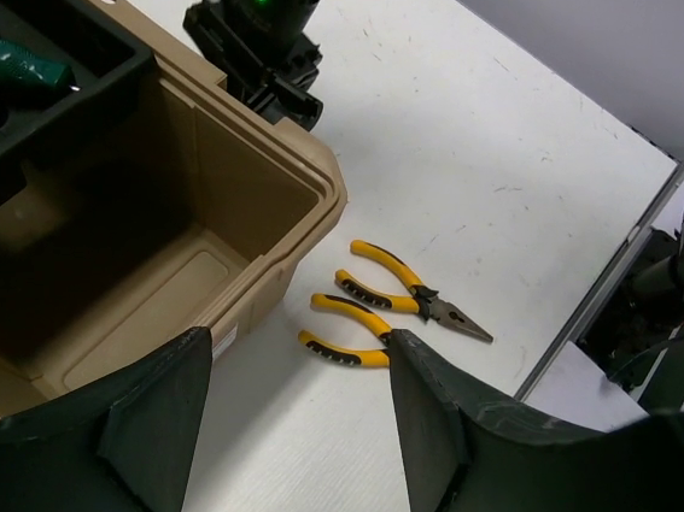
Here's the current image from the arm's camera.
Query: Between the stubby dark green screwdriver near x=4, y=64 and the yellow-and-black pliers near x=422, y=304, which would min() with key set to pixel x return, the yellow-and-black pliers near x=422, y=304 or the stubby dark green screwdriver near x=4, y=64?
Result: the stubby dark green screwdriver
Query: Does the stubby dark green screwdriver near x=4, y=64 fail to be nearer the lens than the yellow-and-black pliers near x=422, y=304?
Result: no
Query: Switching sharp focus from the yellow-and-black pliers near x=422, y=304 to the stubby dark green screwdriver near x=4, y=64, should the focus distance move farther or nearer?
Result: nearer
Query: Turn the picture a quarter turn counterclockwise: would the stubby dark green screwdriver near x=4, y=64 be above or below the yellow-and-black pliers near x=422, y=304?
Result: below
Query: To crop the yellow-and-black pliers near x=422, y=304 out of the photo while keeping the stubby dark green screwdriver near x=4, y=64, which edge should you trim from: bottom or top?
Result: bottom
